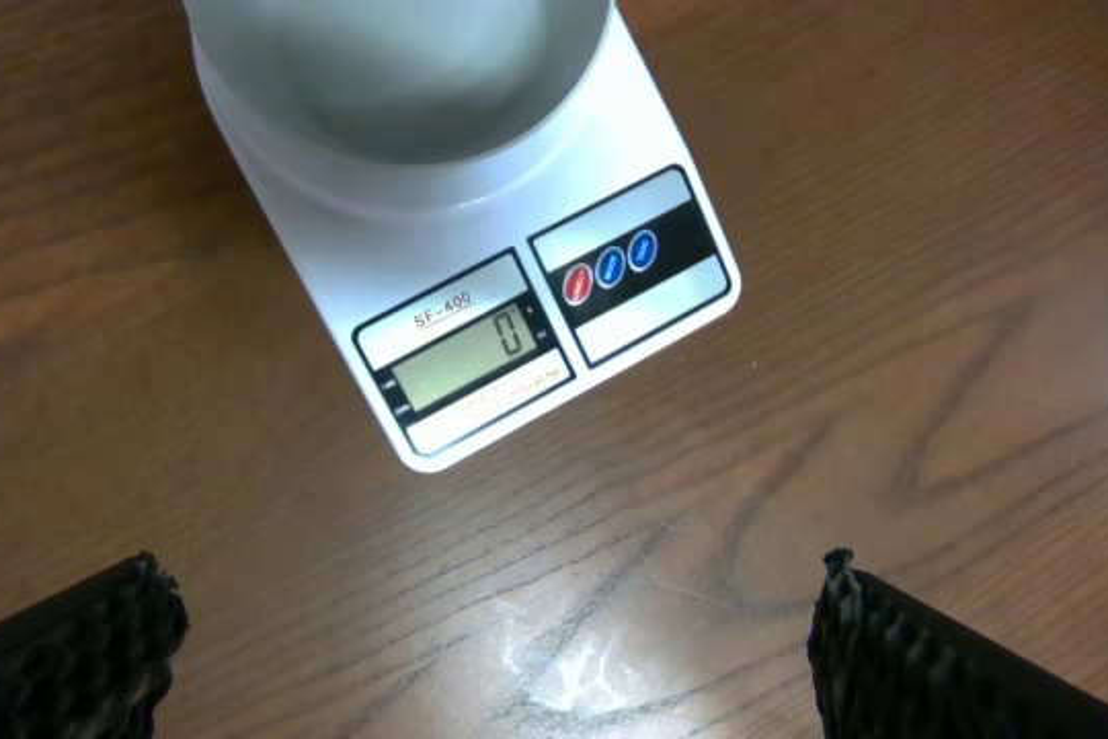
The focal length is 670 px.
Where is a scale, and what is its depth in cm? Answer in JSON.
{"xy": [511, 267], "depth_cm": 24.7}
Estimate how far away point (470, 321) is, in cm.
24.6
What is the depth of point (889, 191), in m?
0.292
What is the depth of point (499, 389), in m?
0.251
